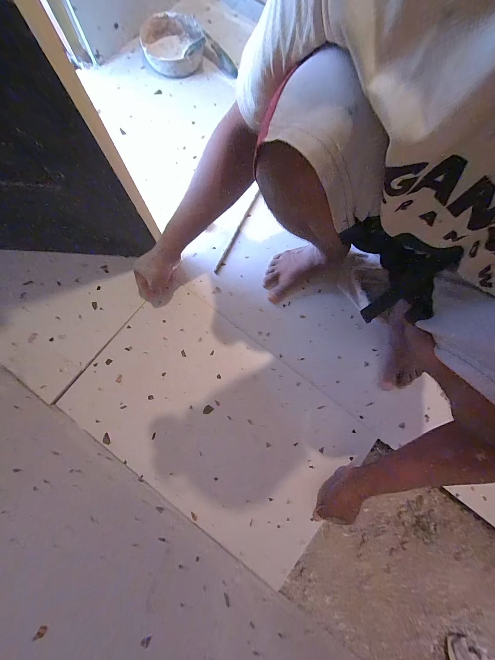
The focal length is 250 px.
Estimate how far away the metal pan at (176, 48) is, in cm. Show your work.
Edges: (171, 11), (171, 78)
Real size ≈ 19.6 cm
Apparent size = 78 - 11 = 67 px
Depth = focal length × real size / apparent size = 250 × 19.6 / 67 = 73.1 cm
